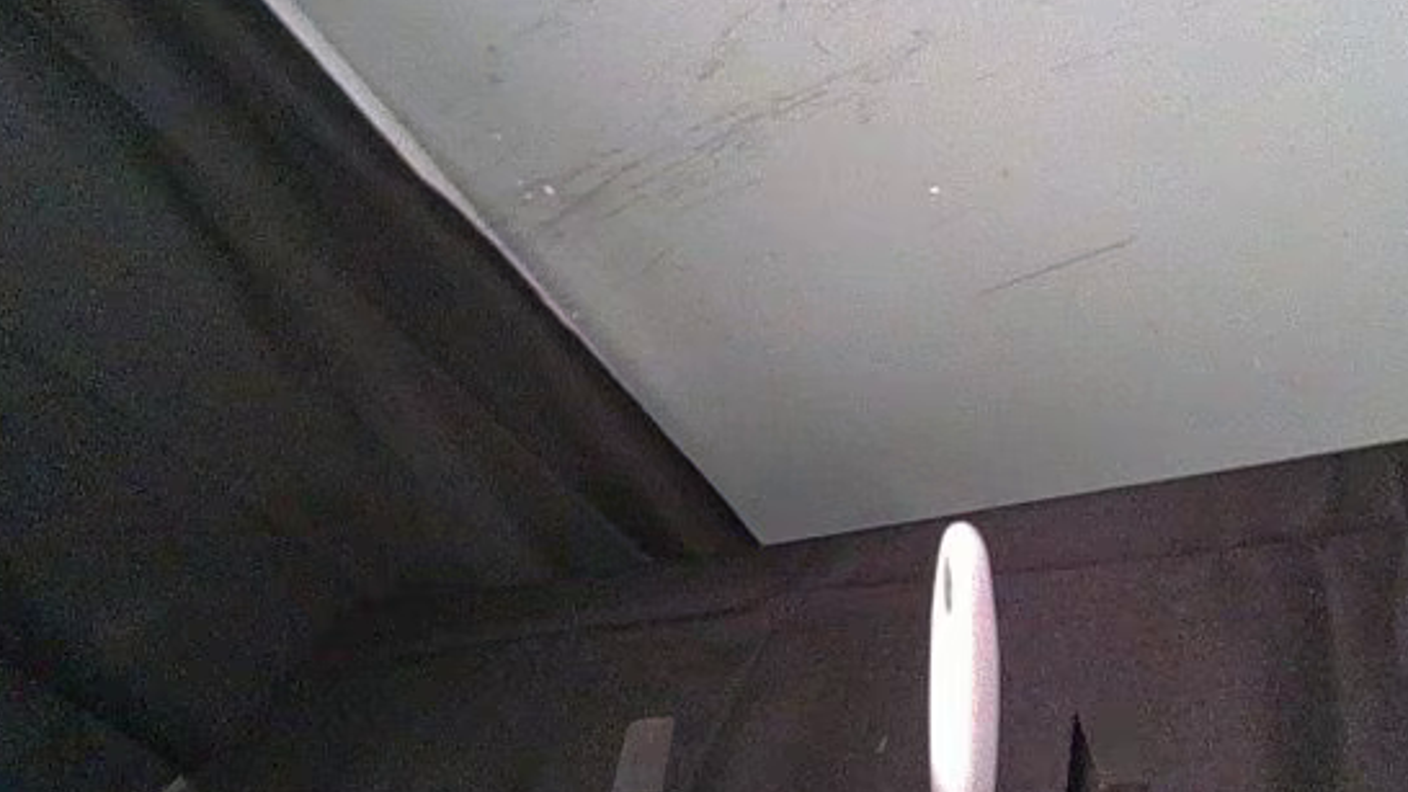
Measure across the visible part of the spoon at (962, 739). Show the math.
Physical span ≈ 1.2 cm
Endpoints: (929, 739), (999, 739)
Apparent span = 999 - 929 = 70 px
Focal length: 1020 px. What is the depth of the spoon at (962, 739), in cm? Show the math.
Distance = focal length · physical span / apparent span = 1020 · 1.2 / 70 = 17.5 cm
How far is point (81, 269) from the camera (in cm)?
80.2
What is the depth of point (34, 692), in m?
0.777
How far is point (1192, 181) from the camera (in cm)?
66.1
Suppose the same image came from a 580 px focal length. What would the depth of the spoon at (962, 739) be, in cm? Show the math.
Distance = focal length · physical span / apparent span = 580 · 1.2 / 70 = 9.9 cm
